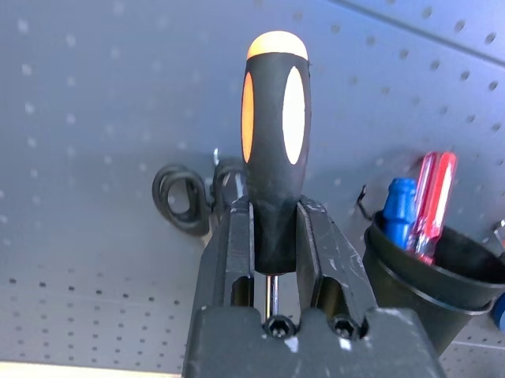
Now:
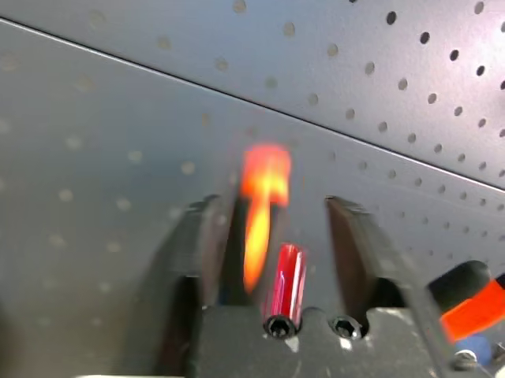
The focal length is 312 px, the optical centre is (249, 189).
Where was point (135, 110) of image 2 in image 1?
[362, 48]
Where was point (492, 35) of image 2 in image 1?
out of view
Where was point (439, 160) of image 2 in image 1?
out of view
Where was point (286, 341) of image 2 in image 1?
on the gripper
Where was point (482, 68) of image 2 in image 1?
out of view
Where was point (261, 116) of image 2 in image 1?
[447, 52]
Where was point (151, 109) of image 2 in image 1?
[373, 47]
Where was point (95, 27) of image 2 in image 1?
out of view
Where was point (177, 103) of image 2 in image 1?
[391, 43]
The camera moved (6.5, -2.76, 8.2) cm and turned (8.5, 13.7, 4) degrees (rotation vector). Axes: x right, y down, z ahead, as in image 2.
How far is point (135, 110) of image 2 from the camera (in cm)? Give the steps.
In image 1: (362, 48)
Lens distortion: small
Without the rotation = (362, 48) rotated by (-8.5, -13.7, -4) degrees = (272, 102)
Shift in x = 272 - 135 = 137 px
Pixels from centre = 272 - 249 = 23 px
Depth = (focal length · move right - pixels from centre · move ahead) / shift = (312 · 6.5 - 23 · 8.2) / 137 = (2028 - 188.6) / 137 = 1839.4 / 137 = 13.4 cm
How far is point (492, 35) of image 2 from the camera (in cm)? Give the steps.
In image 1: out of view, so can't triangulate
Estimated depth ≈ 17.3 cm
